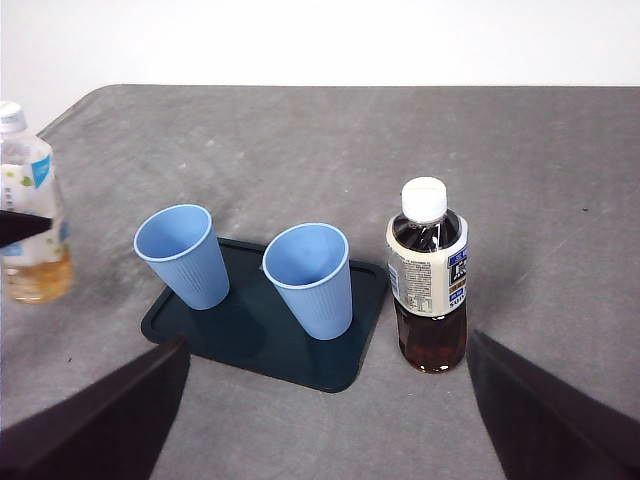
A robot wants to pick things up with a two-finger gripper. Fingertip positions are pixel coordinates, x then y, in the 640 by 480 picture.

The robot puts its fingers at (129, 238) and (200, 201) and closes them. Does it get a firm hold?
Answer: No

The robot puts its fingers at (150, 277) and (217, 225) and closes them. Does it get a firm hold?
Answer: Yes

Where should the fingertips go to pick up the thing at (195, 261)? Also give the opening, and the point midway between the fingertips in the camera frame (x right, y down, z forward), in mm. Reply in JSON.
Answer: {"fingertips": [[144, 269], [220, 227]], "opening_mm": 90, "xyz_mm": [-158, 10, 493]}

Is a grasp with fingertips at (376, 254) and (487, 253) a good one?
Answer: No

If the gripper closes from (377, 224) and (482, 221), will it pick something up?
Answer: Yes

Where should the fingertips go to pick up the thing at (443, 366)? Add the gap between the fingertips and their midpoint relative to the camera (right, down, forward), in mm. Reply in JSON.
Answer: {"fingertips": [[385, 223], [473, 230]], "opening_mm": 62, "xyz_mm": [72, -8, 326]}

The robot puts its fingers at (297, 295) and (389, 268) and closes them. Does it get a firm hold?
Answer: No

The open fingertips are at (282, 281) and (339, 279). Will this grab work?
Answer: No

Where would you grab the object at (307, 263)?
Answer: [[266, 286], [354, 258]]

